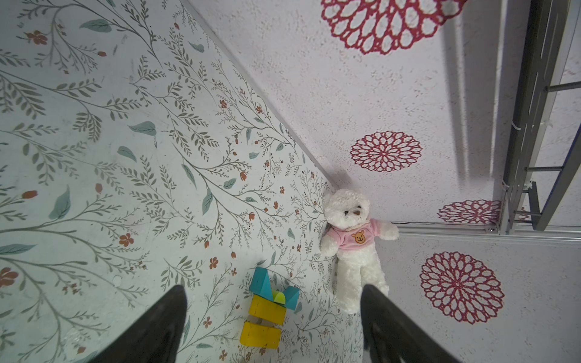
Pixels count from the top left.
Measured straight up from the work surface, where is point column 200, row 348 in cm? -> 0.0 centimetres
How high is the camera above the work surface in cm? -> 30.7 centimetres
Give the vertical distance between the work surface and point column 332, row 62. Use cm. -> 15.7 centimetres
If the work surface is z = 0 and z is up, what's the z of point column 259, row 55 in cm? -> 3.5 centimetres
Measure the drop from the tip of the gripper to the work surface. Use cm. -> 23.9 centimetres
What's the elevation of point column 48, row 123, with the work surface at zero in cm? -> 0.0 centimetres
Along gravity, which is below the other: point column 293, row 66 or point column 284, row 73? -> point column 284, row 73
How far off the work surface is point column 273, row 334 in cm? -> 1.6 centimetres
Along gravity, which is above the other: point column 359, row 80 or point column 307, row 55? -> point column 359, row 80
